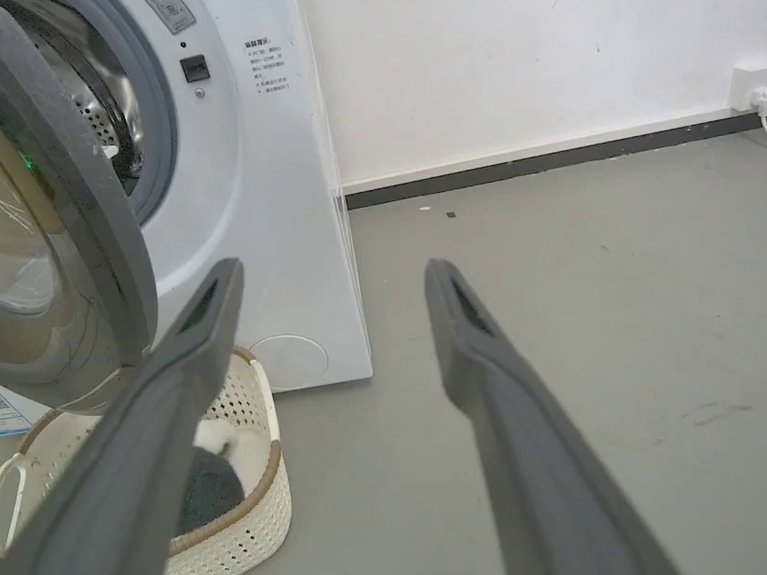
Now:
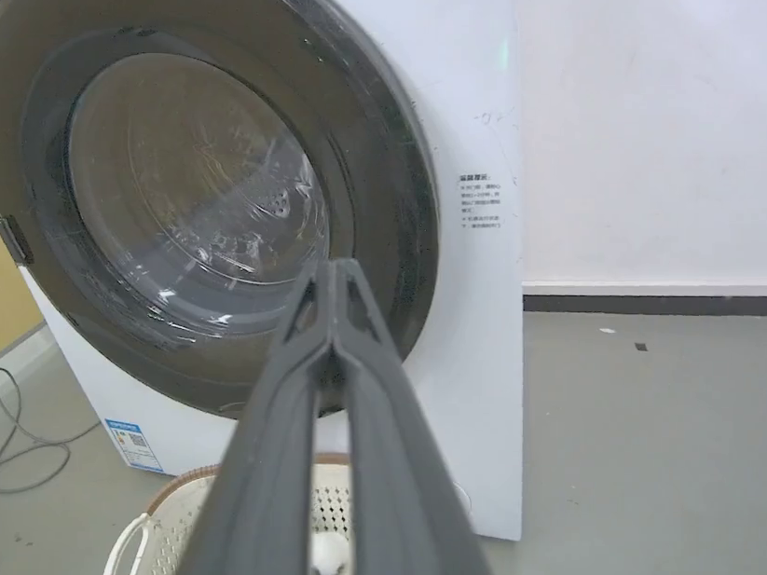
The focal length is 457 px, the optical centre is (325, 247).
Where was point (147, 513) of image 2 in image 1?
[20, 453]
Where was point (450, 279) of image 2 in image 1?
[259, 146]
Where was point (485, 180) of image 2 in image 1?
[266, 44]
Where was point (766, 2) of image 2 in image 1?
out of view
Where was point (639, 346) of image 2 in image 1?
[450, 214]
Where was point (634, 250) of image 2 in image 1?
[435, 135]
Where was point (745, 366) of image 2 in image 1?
[527, 212]
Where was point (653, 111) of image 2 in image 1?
[429, 7]
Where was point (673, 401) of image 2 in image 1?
[478, 249]
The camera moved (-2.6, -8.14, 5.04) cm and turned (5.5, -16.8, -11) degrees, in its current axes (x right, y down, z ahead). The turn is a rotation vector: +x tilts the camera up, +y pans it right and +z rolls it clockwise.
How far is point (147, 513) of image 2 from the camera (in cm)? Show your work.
In image 1: (20, 453)
Lens distortion: too large to triangulate
Depth by eye: about 52.9 cm
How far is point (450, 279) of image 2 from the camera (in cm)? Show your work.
In image 1: (259, 146)
Lens distortion: small
Without the rotation = (259, 146) rotated by (-5.5, 16.8, 11) degrees = (409, 193)
Parallax in y = 193 - 279 = -86 px
Pixels from centre = 193 - 247 = -54 px
Depth = (focal length * move down - pixels from centre * move ahead) / parallax = (457 * (-8.14) - (-54) * 5.04) / (-86) = (-3719.98 - (-272.16)) / (-86) = -3447.82 / (-86) = 40.1 cm
